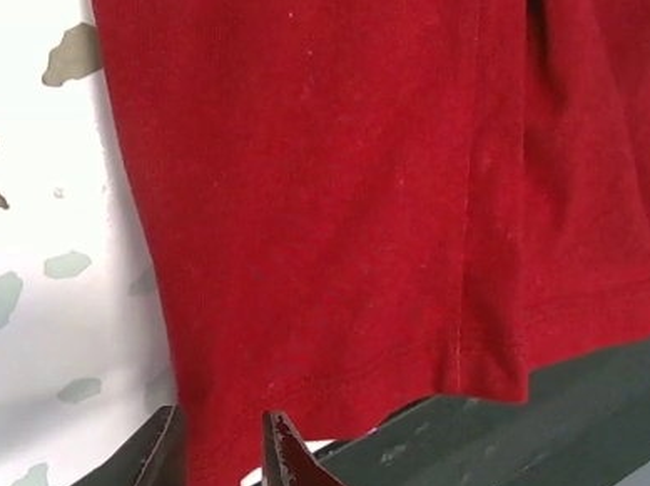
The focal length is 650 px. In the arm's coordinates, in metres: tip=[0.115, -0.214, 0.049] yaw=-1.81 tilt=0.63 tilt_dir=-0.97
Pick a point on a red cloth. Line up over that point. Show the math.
Red cloth: at (416, 131)
Where the gripper would land: (171, 361)
Offset right in the image: about 0.079 m
Offset up in the image: about 0.057 m
Image right, in the arm's axes = (cos(yaw), sin(yaw)) = (cos(-1.81), sin(-1.81)) = (-0.237, -0.972)
Image up, in the arm's axes = (-sin(yaw), cos(yaw)) = (0.972, -0.237)
Move = offset right * image right + offset up * image up = 0.079 * (-0.237, -0.972) + 0.057 * (0.972, -0.237) = (0.037, -0.090) m
New position = tip + move = (0.115, -0.214) + (0.037, -0.090) = (0.152, -0.304) m
Length of the move = sqrt(0.037^2 + (-0.090)^2) = 0.097 m
Lined up before moving (within 0.02 m)? 0.097 >= 0.02, so no
